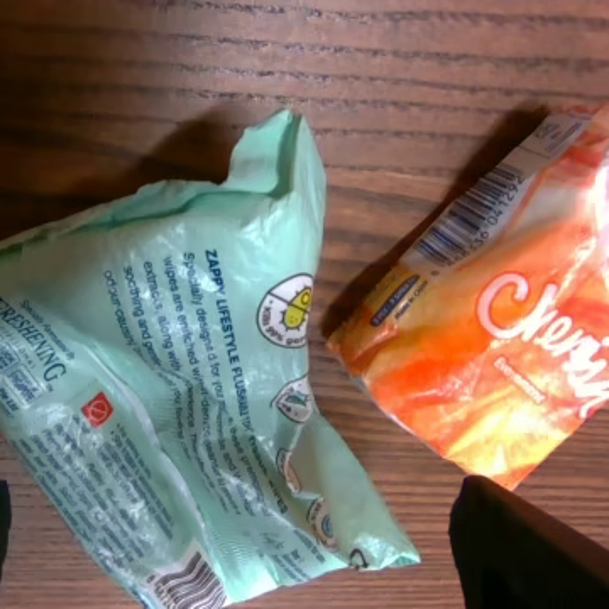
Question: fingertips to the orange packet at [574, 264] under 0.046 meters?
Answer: no

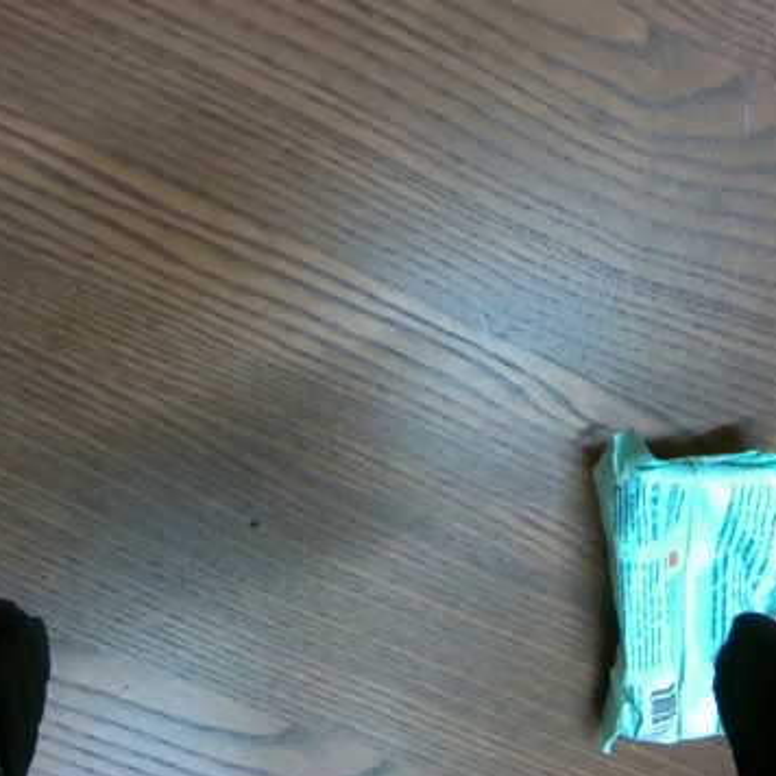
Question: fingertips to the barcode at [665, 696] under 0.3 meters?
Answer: yes

